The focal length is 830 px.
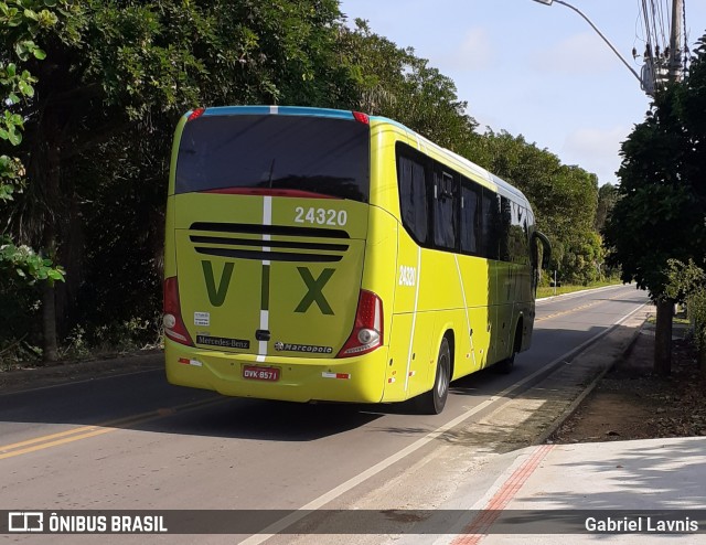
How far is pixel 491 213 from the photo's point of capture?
1443 centimetres

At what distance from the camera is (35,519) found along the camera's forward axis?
19.9 feet

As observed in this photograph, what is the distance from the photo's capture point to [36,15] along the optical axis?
1059 cm

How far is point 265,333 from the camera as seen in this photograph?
909cm

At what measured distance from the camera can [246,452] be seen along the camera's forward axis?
8.55 m

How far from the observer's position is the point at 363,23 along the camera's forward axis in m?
32.8

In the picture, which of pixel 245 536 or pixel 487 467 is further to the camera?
pixel 487 467

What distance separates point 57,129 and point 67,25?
15.9 feet

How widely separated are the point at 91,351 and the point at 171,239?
32.9 ft

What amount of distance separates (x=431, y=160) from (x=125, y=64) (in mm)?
5477

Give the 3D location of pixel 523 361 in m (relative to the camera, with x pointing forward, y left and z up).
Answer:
(20.34, -4.17, -2.17)

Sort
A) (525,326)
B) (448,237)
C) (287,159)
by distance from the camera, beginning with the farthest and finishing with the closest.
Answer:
(525,326), (448,237), (287,159)

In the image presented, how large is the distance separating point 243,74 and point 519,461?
34.8 ft

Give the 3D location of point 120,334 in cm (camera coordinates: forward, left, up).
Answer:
(2241, 625, -168)

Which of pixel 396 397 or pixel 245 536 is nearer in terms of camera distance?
pixel 245 536

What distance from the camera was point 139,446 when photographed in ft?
28.0

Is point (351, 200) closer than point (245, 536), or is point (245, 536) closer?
point (245, 536)

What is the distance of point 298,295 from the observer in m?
9.04

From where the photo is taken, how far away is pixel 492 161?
57000 millimetres

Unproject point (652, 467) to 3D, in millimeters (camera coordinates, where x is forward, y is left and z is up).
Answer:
(7812, -2811, -1828)

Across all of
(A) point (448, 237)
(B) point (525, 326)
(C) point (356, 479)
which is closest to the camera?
(C) point (356, 479)

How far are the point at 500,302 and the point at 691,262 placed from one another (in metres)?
3.53

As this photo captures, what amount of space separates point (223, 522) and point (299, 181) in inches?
162
